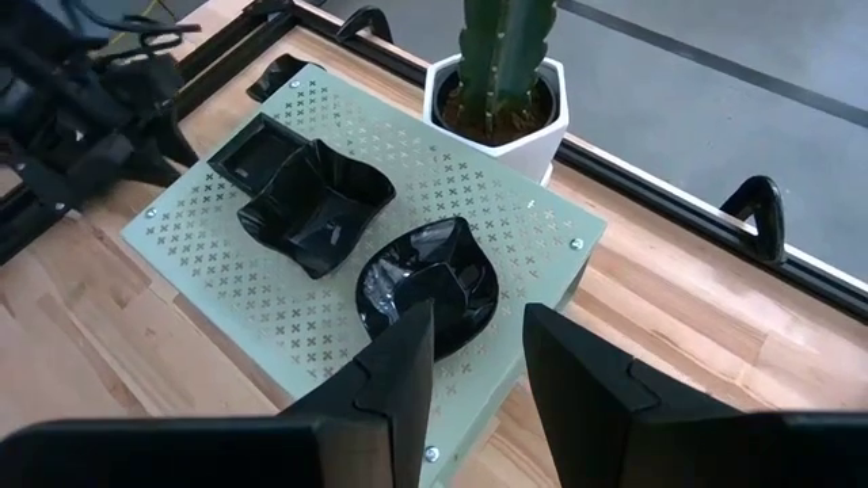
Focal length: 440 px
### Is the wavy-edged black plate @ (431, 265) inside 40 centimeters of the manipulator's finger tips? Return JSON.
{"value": true}

